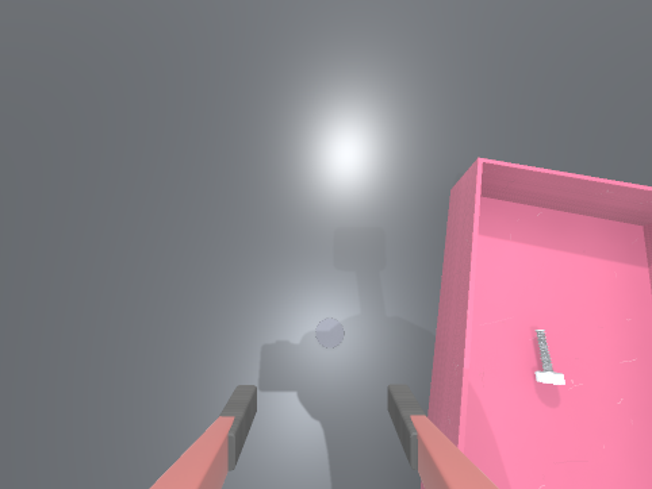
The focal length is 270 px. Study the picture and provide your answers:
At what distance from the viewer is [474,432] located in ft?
0.582

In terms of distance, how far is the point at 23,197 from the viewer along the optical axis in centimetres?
23.7

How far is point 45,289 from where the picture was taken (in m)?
0.211

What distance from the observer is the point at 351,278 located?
212 millimetres

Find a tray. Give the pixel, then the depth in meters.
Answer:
(590, 315), 0.199 meters

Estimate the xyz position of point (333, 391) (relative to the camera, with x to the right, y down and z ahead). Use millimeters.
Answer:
(5, 102, 188)

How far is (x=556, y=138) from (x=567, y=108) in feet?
0.123

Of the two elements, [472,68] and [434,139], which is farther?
[472,68]

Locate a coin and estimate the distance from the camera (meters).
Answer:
(329, 332), 0.198 meters

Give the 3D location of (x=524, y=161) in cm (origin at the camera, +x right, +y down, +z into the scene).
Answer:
(17.3, -7.3, 24.2)

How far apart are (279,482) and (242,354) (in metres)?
0.082

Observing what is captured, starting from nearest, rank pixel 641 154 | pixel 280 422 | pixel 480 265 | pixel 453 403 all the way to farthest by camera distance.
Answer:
pixel 453 403, pixel 280 422, pixel 480 265, pixel 641 154

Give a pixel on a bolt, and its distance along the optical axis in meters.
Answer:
[545,364], 0.182 meters

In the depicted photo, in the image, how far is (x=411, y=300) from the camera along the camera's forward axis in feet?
0.678

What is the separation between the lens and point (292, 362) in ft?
0.636

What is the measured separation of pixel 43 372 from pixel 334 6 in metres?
0.437

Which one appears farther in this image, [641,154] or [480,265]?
[641,154]

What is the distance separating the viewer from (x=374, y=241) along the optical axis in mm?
221

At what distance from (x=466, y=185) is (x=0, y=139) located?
0.428 m

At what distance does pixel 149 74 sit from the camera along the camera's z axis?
0.280 m
